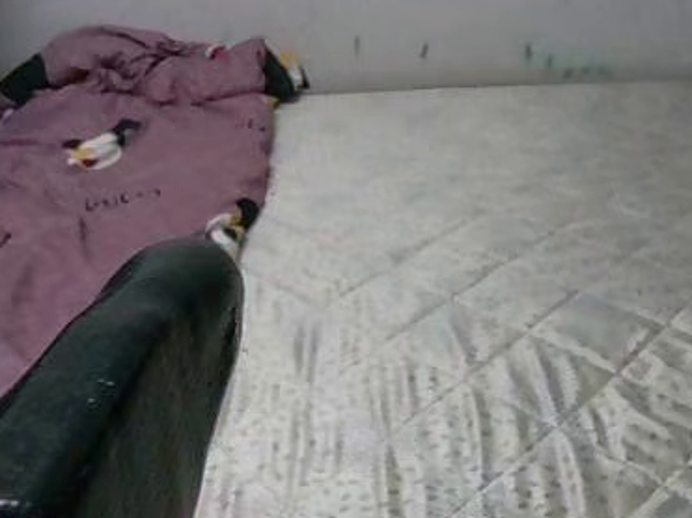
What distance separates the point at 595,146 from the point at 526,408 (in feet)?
1.911

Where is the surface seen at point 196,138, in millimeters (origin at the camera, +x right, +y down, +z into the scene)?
(-211, -173, 1120)

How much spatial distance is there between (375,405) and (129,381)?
0.604m

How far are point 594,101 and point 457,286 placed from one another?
0.603 m

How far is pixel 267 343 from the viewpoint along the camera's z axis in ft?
2.463

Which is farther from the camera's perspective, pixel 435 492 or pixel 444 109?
pixel 444 109

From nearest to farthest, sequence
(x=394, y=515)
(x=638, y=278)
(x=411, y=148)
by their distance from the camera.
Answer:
(x=394, y=515)
(x=638, y=278)
(x=411, y=148)

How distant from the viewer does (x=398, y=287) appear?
2.672ft

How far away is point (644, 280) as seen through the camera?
78.3 centimetres

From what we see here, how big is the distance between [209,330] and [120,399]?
0.026 metres

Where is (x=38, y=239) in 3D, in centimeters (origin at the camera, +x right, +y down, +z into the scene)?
(-35.1, -2.3, 92.0)

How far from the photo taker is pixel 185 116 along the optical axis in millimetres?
1190

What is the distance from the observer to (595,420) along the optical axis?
62.0 centimetres

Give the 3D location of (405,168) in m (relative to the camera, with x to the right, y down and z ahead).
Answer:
(0.085, -0.128, 1.068)

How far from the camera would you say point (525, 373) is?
0.676 metres

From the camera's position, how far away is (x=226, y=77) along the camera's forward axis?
1249 millimetres

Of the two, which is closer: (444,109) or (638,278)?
(638,278)

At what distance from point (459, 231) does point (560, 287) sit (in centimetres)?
16.2

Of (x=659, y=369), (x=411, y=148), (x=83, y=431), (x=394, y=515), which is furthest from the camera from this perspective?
(x=411, y=148)

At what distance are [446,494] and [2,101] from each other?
41.99 inches

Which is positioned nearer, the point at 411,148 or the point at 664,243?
the point at 664,243

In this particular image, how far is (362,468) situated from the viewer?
60.1cm

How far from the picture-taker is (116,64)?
1.288 m
